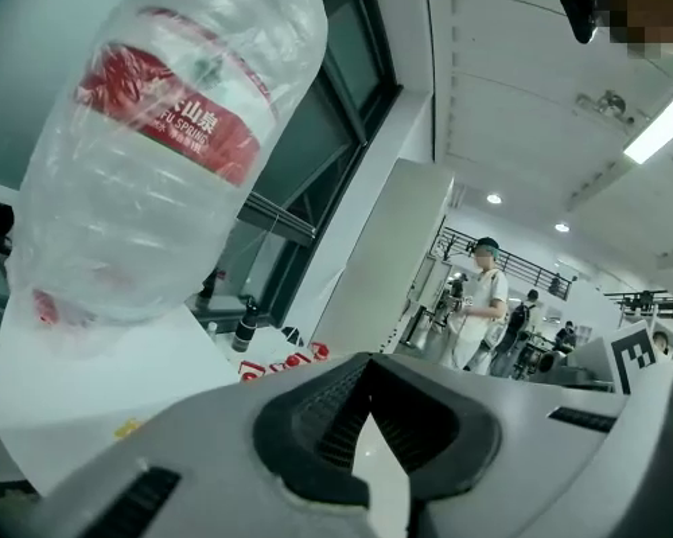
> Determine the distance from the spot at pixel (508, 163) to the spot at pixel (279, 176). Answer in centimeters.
246.8 cm
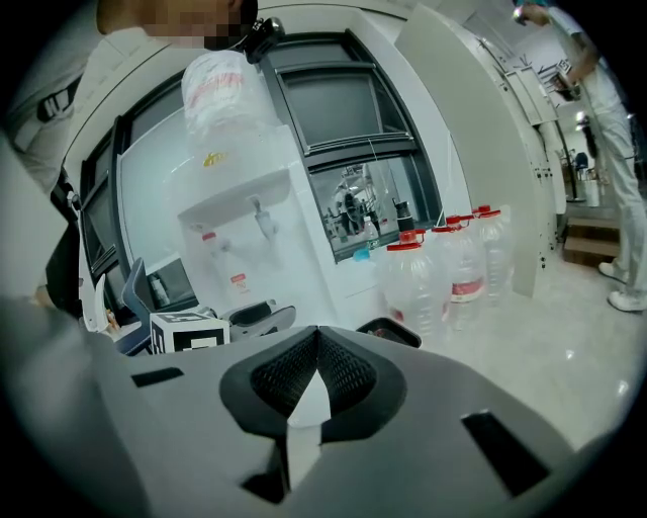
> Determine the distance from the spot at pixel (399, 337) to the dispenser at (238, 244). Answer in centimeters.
63.4 cm
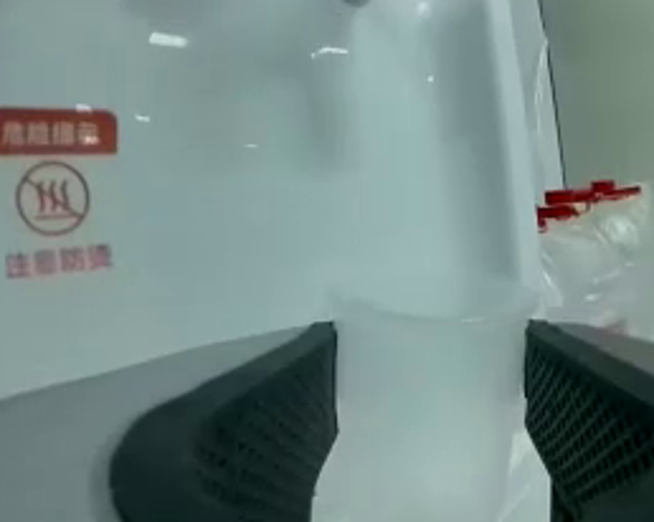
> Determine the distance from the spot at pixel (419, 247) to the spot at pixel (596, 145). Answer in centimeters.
108.6 cm
